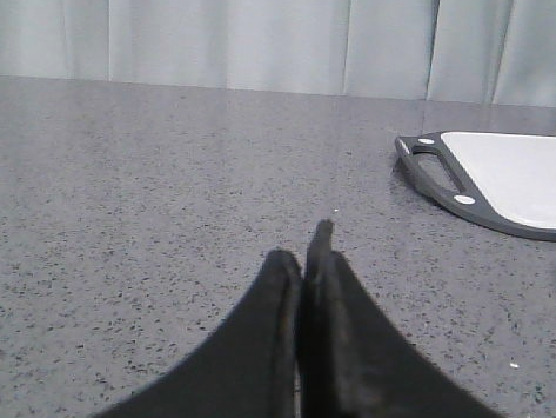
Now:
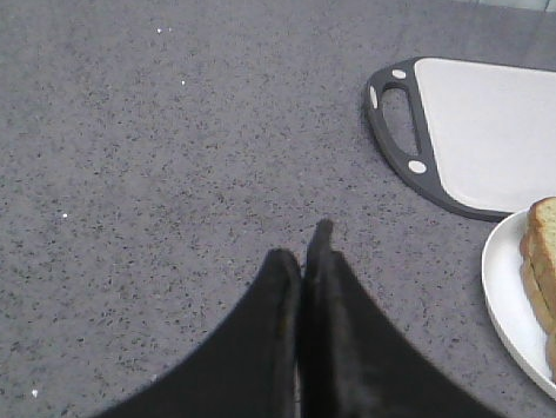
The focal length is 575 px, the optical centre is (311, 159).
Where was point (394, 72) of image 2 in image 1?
[421, 140]
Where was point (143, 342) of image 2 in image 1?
[160, 347]
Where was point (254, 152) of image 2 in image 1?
[282, 196]
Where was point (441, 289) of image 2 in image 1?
[522, 296]
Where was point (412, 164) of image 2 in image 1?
[458, 197]
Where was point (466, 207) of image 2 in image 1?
[528, 228]
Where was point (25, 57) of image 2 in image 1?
[42, 139]
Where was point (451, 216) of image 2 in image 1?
[515, 238]
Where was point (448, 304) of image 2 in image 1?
[536, 309]
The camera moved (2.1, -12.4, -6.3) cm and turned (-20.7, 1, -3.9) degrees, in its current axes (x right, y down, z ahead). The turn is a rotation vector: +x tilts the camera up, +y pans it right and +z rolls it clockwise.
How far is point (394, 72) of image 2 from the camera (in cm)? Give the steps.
In image 1: (421, 140)
Lens distortion: small
With the camera's turn undone = (421, 140) rotated by (20.7, -1, 3.9) degrees = (427, -71)
Parallax in y = -71 - 72 = -143 px
Pixels from centre = -71 - 159 = -230 px
Depth = (focal length * move down - pixels from centre * move ahead) / parallax = (575 * (-12.4) - (-230) * (-6.3)) / (-143) = (-7130 - 1449) / (-143) = -8579 / (-143) = 60.0 cm
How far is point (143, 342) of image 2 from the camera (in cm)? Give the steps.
In image 1: (160, 347)
Lens distortion: small
With the camera's turn undone = (160, 347) rotated by (20.7, -1, 3.9) degrees = (151, 123)
Parallax in y = 123 - 342 = -219 px
Pixels from centre = 123 - 159 = -36 px
Depth = (focal length * move down - pixels from centre * move ahead) / parallax = (575 * (-12.4) - (-36) * (-6.3)) / (-219) = (-7130 - 226.8) / (-219) = -7356.8 / (-219) = 33.6 cm
